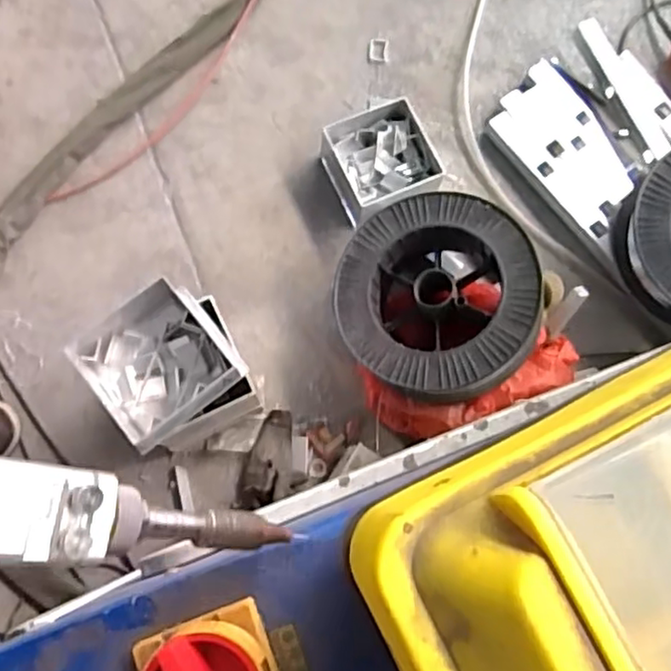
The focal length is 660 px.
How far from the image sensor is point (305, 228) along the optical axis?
115.3 centimetres

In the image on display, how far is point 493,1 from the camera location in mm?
1258

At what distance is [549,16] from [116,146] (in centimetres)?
84.7

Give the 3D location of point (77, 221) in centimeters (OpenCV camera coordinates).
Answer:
(-43.4, -19.1, 111.0)

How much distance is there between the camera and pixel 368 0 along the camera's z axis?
4.075 ft

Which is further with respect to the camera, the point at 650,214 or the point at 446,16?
the point at 446,16

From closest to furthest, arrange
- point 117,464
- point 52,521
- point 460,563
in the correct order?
point 460,563 → point 52,521 → point 117,464

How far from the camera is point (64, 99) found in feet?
3.91

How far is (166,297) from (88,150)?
46.9cm

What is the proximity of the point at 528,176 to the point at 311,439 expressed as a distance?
58.8cm

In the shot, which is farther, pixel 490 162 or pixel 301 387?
pixel 490 162

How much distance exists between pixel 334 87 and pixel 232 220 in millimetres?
305

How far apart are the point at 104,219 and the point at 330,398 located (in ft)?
1.62

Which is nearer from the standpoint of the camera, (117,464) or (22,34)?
(117,464)

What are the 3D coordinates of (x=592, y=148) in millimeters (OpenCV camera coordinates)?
(453, -330, 1165)

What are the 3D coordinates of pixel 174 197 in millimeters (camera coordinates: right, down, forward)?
(-285, -245, 1171)

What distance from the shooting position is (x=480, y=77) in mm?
1213

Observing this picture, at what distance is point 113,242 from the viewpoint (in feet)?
3.67

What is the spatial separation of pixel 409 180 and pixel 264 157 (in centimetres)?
27.4

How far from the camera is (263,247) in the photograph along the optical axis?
44.62 inches

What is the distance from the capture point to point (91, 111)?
1.19m

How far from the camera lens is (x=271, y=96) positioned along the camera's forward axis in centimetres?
119.7

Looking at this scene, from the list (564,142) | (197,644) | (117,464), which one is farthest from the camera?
(564,142)
